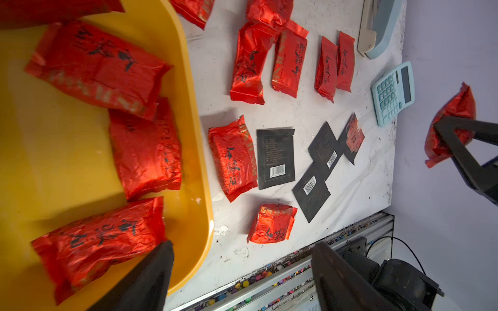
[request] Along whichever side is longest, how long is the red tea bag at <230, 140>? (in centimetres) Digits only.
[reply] 8.8
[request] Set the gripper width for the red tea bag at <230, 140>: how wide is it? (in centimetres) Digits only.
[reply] 5.4
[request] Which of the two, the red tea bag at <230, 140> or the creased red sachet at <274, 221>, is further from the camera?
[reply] creased red sachet
